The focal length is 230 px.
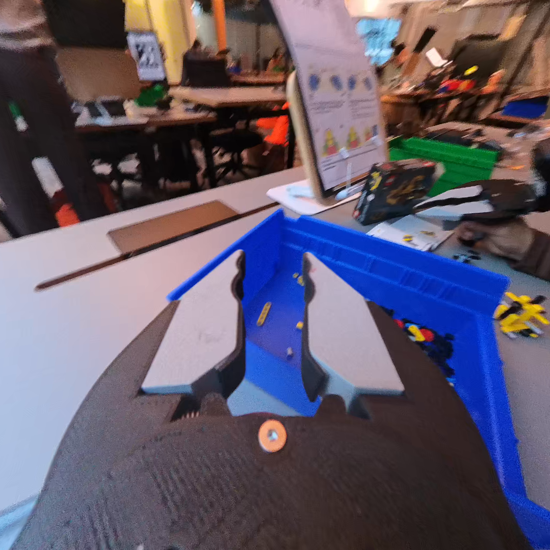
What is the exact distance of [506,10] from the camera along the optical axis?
14.081 feet

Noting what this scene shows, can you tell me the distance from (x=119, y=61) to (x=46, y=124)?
2.016 feet

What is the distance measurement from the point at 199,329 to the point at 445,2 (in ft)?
26.020

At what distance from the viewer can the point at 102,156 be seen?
172.2 centimetres

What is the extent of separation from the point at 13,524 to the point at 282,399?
0.212 meters

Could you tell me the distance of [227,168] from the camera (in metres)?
2.379

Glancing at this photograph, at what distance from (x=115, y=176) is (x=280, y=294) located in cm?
233.2

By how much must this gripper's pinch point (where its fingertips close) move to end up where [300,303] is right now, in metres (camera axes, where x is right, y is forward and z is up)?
(0.038, 0.181, -0.057)

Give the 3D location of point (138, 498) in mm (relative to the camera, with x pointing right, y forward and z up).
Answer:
(-25, 41, -40)

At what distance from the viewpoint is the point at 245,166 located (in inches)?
96.98

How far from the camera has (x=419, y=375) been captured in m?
0.066

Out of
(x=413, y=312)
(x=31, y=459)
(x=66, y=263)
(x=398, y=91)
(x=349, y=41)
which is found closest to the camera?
(x=31, y=459)

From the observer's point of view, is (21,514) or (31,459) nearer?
(21,514)

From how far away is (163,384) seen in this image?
64mm

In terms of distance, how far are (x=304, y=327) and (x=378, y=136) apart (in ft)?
2.127

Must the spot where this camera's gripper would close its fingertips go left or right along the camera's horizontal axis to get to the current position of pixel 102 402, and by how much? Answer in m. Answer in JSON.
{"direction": "left", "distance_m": 0.044}

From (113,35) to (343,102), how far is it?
1294 mm

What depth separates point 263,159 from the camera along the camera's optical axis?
2.582 metres

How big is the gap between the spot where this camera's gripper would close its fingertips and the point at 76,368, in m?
0.265

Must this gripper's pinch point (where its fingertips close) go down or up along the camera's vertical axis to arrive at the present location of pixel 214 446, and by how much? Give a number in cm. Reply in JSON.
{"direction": "down", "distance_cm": 5.1}

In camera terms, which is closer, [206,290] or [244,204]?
[206,290]

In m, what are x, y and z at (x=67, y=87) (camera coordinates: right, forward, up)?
(-1.007, 1.118, 0.910)

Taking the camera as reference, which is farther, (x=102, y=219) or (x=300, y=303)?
(x=102, y=219)

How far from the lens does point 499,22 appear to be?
437.1cm

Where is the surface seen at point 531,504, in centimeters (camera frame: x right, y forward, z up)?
(15.0, 13.5, -13.4)

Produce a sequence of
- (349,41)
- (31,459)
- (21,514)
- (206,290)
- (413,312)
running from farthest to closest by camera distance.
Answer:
1. (349,41)
2. (413,312)
3. (31,459)
4. (21,514)
5. (206,290)

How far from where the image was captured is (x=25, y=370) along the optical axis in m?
0.247
